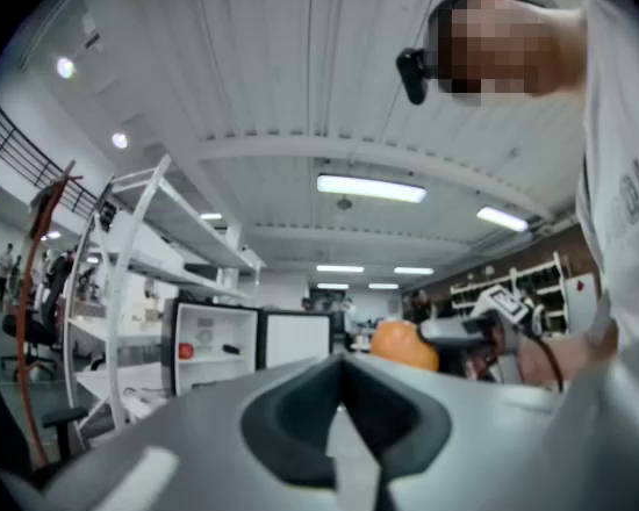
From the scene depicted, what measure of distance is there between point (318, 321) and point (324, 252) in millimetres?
3530

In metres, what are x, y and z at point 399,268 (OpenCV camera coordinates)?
(2.130, 0.345, 4.376)

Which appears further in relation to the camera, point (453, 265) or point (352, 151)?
point (453, 265)

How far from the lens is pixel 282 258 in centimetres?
496.0

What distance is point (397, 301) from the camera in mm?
5501

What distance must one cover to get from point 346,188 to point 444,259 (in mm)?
4175

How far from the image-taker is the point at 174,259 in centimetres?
332.0

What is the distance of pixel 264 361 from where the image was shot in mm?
755

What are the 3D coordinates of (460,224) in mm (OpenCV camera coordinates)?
(2682, -638, 2727)

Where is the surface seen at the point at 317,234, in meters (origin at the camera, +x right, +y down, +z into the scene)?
(-0.036, -0.415, 3.349)

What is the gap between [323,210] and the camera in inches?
110.81

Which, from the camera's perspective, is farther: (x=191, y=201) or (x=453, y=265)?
(x=453, y=265)

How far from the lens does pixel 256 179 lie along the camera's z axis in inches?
86.35

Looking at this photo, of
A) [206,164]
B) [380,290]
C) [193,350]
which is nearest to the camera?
[193,350]

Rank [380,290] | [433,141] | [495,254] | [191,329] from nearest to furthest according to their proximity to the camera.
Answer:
1. [191,329]
2. [433,141]
3. [495,254]
4. [380,290]

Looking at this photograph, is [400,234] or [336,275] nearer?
[400,234]

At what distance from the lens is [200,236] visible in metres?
1.437

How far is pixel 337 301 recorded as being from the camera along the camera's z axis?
18.319 ft

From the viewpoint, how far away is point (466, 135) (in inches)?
48.00

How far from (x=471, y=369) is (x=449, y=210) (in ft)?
10.205

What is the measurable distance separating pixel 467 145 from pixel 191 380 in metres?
2.843

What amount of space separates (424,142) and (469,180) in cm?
75.3

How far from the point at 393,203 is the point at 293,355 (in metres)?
2.474
